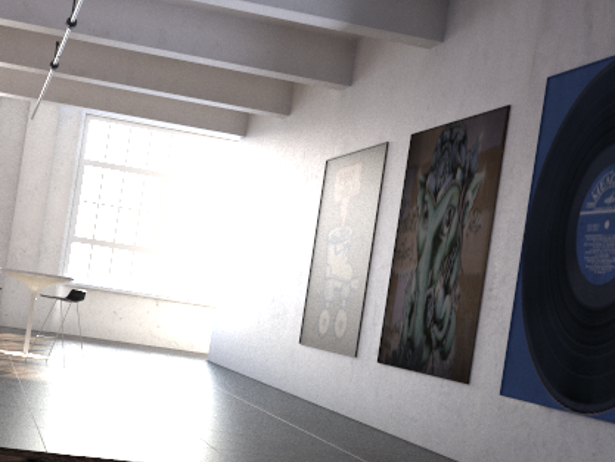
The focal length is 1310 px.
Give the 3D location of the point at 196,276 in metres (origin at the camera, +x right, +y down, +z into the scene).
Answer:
(-1.94, 0.81, 22.87)

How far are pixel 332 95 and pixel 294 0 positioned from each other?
392cm

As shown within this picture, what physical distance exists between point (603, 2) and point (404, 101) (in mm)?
4462

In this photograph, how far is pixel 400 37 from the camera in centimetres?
1172

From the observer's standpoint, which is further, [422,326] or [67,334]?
[67,334]

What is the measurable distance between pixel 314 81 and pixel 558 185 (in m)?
6.59

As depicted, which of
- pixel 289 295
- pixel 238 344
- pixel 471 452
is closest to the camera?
pixel 471 452

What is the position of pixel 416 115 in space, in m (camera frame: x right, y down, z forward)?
(1.00, -1.04, 12.05)

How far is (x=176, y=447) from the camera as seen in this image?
787cm

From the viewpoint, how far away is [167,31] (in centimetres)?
1400

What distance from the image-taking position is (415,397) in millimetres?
10835

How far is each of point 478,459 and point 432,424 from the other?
1580 millimetres

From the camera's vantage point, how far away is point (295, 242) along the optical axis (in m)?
15.8

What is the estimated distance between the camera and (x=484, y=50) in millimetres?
10622

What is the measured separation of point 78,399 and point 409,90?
14.4ft

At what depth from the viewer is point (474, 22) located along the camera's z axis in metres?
11.0

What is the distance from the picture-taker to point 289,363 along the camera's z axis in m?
15.1

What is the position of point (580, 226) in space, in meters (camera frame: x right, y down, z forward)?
(1.63, -0.02, 7.85)

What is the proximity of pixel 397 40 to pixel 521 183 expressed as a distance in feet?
11.0

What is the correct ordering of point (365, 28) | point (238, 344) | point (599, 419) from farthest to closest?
point (238, 344) → point (365, 28) → point (599, 419)

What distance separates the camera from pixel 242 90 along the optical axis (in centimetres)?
1713

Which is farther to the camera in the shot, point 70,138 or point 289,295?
point 70,138

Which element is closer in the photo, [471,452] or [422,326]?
[471,452]
